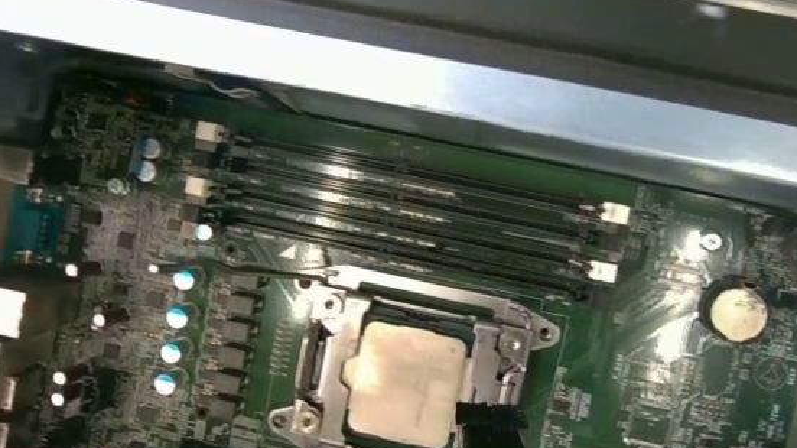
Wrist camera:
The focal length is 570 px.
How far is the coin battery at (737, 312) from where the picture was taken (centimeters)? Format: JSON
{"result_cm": 20.9}
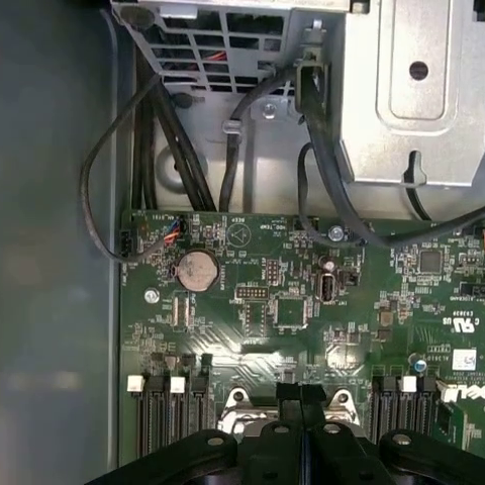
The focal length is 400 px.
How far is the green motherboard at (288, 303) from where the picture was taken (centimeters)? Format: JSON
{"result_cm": 21.3}
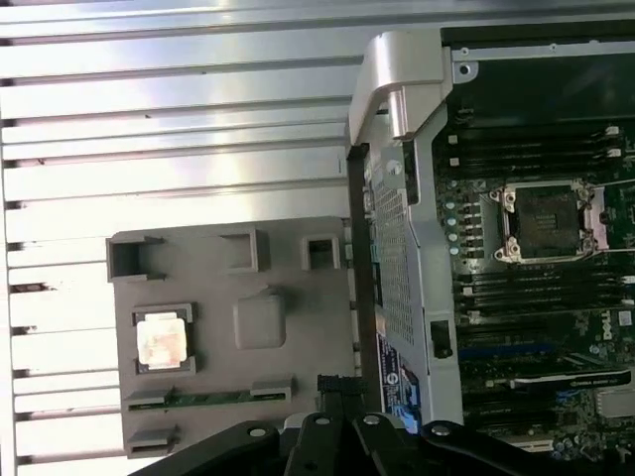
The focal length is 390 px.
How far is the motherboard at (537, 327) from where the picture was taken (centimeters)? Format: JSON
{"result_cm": 35.9}
